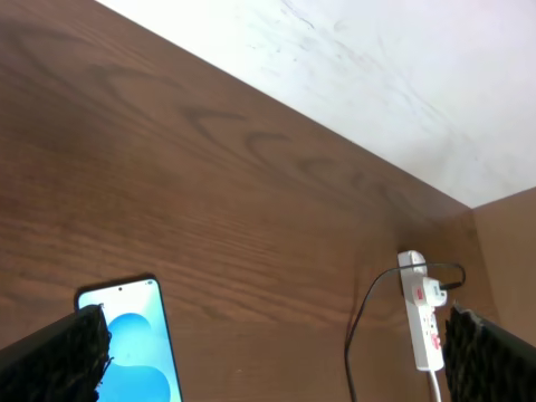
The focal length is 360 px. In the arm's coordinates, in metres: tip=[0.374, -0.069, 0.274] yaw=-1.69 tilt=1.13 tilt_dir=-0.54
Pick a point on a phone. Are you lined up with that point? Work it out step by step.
Phone: at (140, 379)
Spot straight below the gripper: (43, 376)
Gap right in the picture ≈ 0.072 m
Gap up in the picture ≈ 0.002 m
Picture right, in the arm's axes = (cos(yaw), sin(yaw)) = (cos(-1.69), sin(-1.69)) = (-0.119, -0.993)
Picture up, in the arm's axes = (-sin(yaw), cos(yaw)) = (0.993, -0.119)
Move = gap right · picture right + gap up · picture up = 0.072 · (-0.119, -0.993) + 0.002 · (0.993, -0.119) = (-0.007, -0.072) m
Goal = tip + move = (0.374, -0.069) + (-0.007, -0.072) = (0.367, -0.141) m
Distance to move = √((-0.007)² + (-0.072)²) = 0.072 m
Lined up (within 0.02 m)? 0.072 ≥ 0.02, so no
